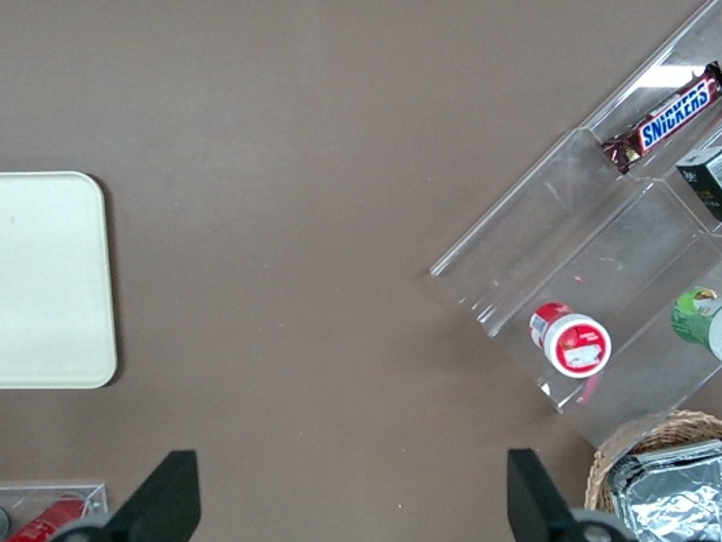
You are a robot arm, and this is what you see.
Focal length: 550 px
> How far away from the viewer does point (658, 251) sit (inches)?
23.1 inches
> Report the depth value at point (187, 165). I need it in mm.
624 millimeters
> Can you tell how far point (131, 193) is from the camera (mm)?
635 millimeters
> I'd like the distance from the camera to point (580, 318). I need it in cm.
41.2 centimeters
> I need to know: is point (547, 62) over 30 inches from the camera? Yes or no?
No
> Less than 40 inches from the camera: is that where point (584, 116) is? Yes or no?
Yes
